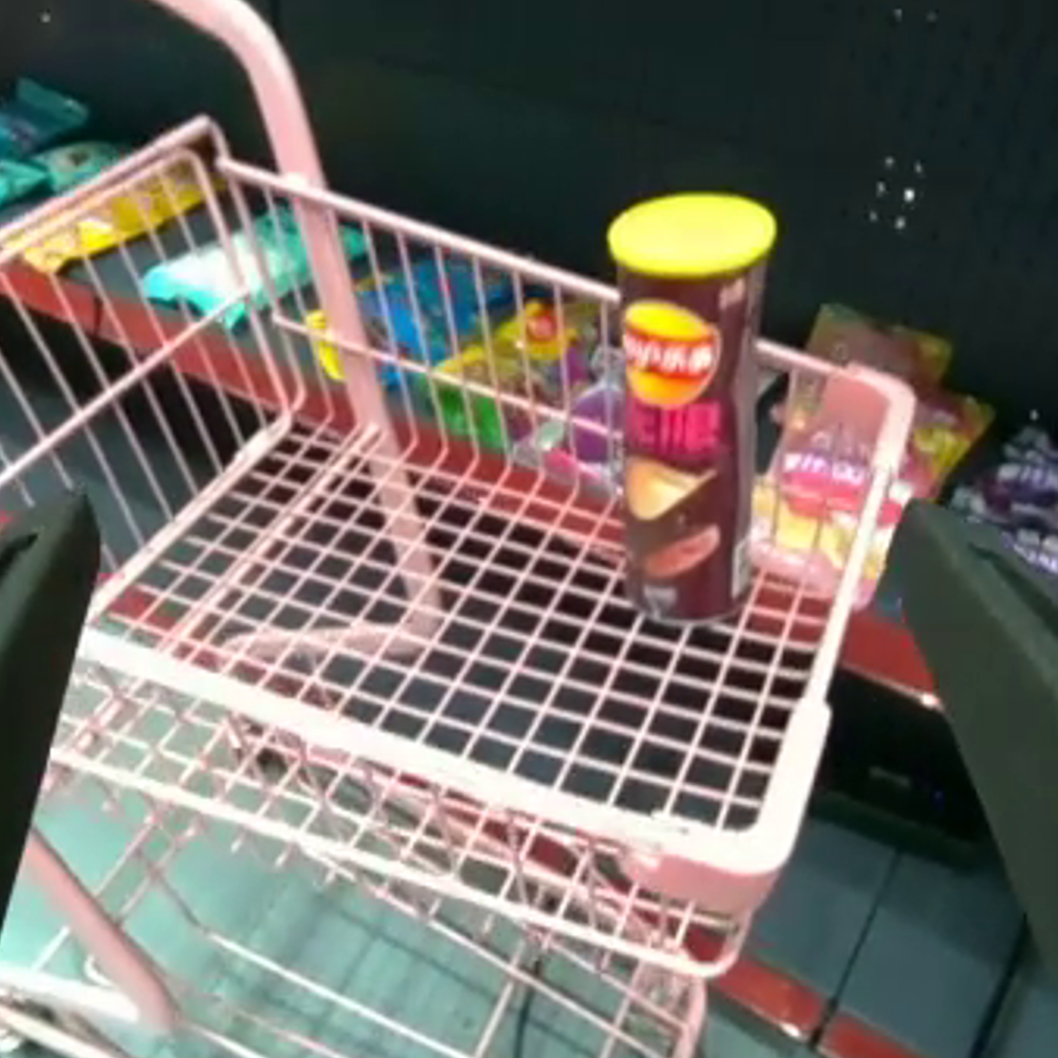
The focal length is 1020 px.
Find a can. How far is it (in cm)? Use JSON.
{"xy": [693, 236], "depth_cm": 43.2}
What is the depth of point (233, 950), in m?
0.998
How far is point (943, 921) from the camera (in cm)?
92.1
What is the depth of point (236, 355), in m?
0.883
